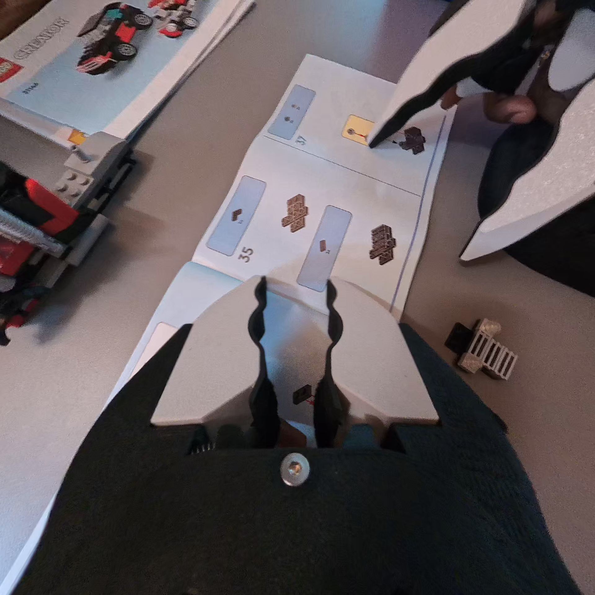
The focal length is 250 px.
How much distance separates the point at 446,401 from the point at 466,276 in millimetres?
121

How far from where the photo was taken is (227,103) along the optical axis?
0.184 meters

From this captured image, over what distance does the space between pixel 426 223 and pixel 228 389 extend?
0.161 m

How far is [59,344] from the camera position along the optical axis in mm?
132

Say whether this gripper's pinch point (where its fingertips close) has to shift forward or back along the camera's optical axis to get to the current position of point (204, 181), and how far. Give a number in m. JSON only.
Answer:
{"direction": "forward", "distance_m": 0.021}

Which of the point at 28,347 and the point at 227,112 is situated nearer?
the point at 28,347

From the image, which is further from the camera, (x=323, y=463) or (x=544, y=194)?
(x=544, y=194)

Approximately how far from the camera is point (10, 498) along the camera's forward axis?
113mm

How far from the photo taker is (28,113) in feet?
0.552

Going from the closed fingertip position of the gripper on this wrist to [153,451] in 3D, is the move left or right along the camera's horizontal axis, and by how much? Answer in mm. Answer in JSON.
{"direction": "left", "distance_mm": 32}

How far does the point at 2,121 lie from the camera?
167mm

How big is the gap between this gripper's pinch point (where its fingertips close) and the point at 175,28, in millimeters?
231

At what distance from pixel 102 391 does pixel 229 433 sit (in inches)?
4.30

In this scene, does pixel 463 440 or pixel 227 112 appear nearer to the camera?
pixel 463 440

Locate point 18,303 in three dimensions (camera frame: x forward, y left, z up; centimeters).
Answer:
(12.0, 13.4, -0.3)

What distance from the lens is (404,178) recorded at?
175mm

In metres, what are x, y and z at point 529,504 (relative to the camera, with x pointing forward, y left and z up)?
(0.048, -0.044, -0.040)

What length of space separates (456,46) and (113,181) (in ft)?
0.671

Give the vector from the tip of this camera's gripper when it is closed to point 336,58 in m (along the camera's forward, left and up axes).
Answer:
(0.059, -0.032, 0.184)

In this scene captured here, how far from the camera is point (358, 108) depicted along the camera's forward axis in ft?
0.620

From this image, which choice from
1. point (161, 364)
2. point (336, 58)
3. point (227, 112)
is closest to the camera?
point (161, 364)

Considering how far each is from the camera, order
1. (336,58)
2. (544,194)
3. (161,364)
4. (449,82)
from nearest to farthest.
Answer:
(161,364) → (544,194) → (449,82) → (336,58)

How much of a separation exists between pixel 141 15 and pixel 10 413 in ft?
0.958

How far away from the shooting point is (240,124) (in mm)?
179

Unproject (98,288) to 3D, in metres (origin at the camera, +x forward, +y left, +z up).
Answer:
(0.141, 0.113, 0.005)

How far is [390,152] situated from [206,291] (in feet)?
0.526

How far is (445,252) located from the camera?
161 mm
